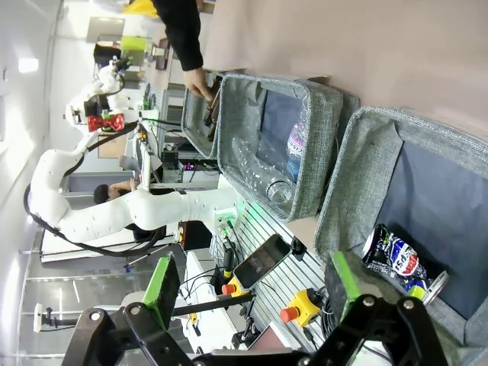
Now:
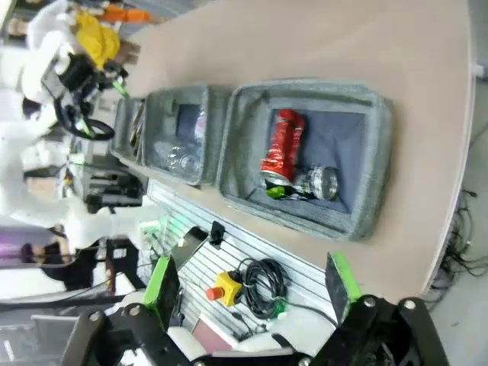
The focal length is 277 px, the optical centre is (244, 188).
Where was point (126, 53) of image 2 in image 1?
[201, 1]
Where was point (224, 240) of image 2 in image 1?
[307, 252]
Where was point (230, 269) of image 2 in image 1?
[310, 286]
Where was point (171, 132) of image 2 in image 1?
[254, 126]
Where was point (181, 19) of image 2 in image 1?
out of view
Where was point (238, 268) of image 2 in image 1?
[319, 290]
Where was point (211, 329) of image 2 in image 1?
[279, 339]
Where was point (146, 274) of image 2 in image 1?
[217, 255]
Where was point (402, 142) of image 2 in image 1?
out of view
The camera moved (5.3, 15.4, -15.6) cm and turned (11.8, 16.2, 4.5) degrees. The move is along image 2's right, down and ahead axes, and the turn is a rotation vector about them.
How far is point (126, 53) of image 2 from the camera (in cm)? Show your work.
Match in image 1: (201, 1)
Lens distortion: too large to triangulate
Depth ≈ 237.5 cm
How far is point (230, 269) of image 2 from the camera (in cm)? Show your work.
Match in image 1: (310, 286)
Lens distortion: too large to triangulate
Depth ≈ 81.8 cm
